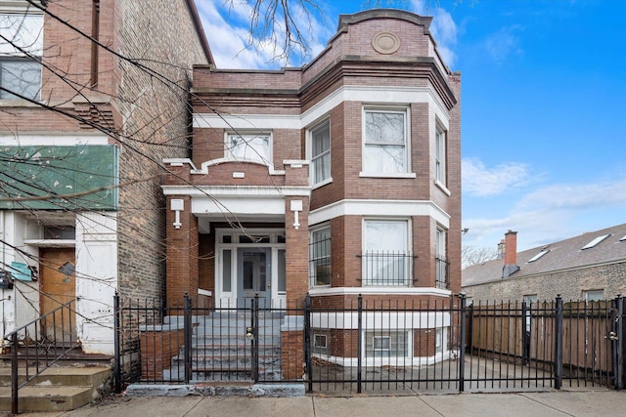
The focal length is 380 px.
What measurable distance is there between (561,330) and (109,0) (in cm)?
1081

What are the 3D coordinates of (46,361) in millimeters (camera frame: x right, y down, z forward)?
(-4480, 2581, 6445)

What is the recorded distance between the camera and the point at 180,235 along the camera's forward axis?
29.1ft

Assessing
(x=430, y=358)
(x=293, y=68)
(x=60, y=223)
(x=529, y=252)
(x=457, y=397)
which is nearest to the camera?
(x=457, y=397)

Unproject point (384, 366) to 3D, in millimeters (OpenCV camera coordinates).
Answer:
(1743, 3842, 9297)

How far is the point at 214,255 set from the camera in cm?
1113

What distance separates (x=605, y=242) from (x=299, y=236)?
689 inches

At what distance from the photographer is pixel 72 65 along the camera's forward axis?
755 centimetres

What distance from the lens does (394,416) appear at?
575 cm

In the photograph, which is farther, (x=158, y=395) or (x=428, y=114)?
(x=428, y=114)

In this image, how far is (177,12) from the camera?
11.4 meters

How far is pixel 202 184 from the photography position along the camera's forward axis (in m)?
9.13

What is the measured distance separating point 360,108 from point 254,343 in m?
6.58

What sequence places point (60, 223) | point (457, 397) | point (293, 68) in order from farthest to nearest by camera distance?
point (293, 68) > point (60, 223) > point (457, 397)

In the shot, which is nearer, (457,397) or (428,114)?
(457,397)

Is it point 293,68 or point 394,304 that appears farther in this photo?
point 293,68

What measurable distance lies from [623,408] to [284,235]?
8.17 meters

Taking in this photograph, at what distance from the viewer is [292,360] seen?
713 centimetres

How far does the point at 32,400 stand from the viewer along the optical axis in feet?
19.4

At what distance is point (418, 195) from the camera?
33.4 feet

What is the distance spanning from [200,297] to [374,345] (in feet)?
15.0

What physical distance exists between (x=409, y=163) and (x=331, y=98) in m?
2.82

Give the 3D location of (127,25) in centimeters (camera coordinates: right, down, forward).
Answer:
(-387, -382, 801)
